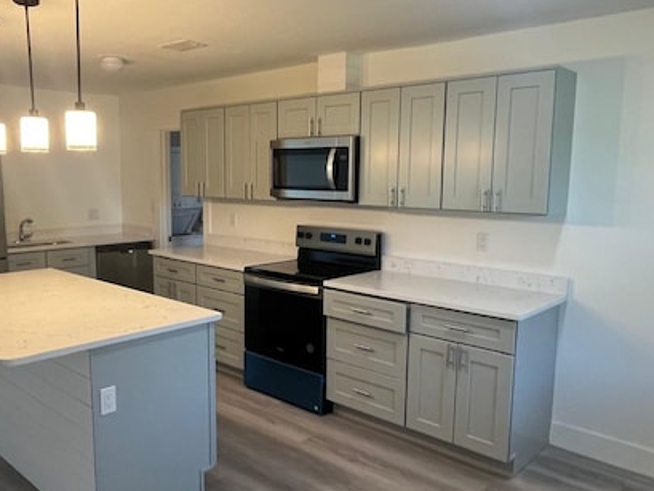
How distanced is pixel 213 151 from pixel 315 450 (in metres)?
2.49

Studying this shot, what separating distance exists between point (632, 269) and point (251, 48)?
253 cm

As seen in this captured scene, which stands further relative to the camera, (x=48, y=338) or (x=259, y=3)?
(x=259, y=3)

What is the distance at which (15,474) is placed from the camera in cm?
281

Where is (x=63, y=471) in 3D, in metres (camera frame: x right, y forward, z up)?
(-1.17, 2.46, -1.00)

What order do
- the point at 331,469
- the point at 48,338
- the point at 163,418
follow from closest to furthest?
the point at 48,338 < the point at 163,418 < the point at 331,469

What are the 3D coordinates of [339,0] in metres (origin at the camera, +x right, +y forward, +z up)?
(0.05, 2.70, 1.13)

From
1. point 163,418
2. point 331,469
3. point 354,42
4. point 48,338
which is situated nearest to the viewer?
point 48,338

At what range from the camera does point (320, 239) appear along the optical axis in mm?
4154

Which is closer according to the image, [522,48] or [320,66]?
[522,48]

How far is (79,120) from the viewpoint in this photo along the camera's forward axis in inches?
94.6

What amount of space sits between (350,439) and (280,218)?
1.87m

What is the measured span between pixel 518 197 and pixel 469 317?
0.69 m

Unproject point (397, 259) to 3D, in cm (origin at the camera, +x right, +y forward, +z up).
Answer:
(46, 389, -10)

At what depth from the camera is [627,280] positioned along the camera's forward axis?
3083 millimetres

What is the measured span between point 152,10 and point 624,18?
233 centimetres

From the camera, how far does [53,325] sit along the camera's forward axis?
2.32 m

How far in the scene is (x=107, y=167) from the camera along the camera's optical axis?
5906 mm

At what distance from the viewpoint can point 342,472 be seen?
9.78 ft

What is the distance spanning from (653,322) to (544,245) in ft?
2.12

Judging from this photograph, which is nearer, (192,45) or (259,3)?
(259,3)

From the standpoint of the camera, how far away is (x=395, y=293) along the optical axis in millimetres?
3245

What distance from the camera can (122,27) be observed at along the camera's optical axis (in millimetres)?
3114
